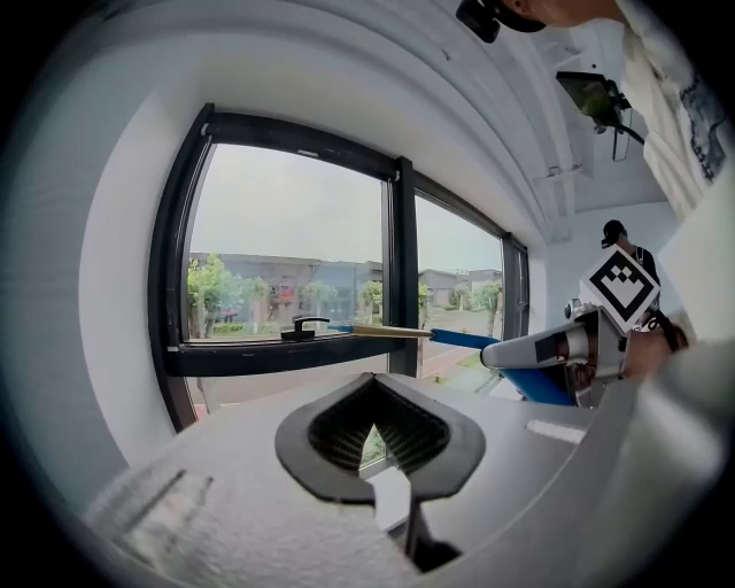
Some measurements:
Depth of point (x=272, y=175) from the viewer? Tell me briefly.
Its depth is about 22.4in.
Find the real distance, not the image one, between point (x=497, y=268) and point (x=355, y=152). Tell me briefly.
69.4in or so.
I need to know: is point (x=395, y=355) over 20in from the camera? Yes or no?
Yes.
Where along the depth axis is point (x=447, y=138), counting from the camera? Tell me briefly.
Point (x=447, y=138) sits about 23.1in away.
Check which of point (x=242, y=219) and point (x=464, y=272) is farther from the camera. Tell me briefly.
Probably point (x=464, y=272).
